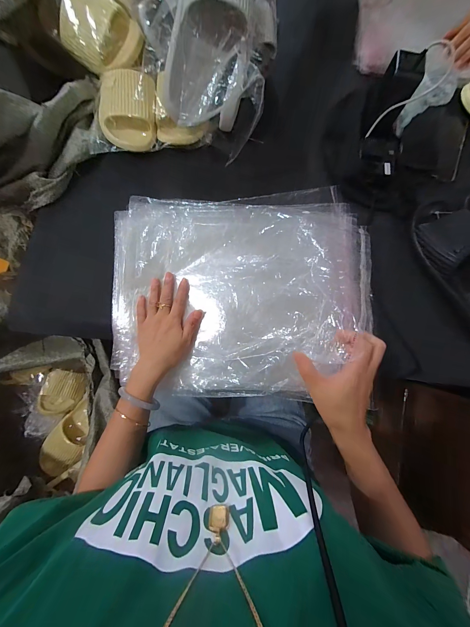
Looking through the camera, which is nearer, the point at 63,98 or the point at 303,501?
the point at 303,501

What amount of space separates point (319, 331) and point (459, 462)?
0.94m

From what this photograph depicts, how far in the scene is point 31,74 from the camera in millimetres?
581

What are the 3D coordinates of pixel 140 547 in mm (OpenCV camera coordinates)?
(-73, 180, 188)

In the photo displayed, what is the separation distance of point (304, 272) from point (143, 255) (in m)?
0.27

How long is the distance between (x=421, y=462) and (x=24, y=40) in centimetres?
176.2

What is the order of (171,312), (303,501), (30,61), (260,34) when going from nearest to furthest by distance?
1. (303,501)
2. (171,312)
3. (260,34)
4. (30,61)

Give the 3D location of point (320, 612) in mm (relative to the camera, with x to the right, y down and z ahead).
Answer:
(55, 193, 158)

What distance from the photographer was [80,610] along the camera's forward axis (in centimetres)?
15.2

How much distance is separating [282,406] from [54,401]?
0.63 m

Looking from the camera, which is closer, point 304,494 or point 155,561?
point 155,561

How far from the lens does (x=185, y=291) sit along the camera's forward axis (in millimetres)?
417

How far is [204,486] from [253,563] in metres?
0.09

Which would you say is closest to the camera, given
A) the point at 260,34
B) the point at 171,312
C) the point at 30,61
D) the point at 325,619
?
the point at 325,619

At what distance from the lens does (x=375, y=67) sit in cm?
55.3

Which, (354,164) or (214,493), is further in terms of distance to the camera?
(354,164)

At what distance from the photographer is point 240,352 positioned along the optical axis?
1.298 ft

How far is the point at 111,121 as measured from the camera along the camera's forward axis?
0.46m

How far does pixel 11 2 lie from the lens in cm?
42.6

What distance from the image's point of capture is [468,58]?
55.1 cm

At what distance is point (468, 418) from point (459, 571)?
69.1 cm

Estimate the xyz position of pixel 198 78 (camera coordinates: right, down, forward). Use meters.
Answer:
(-0.064, -0.411, 0.428)

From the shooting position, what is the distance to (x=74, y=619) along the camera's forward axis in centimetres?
14.8
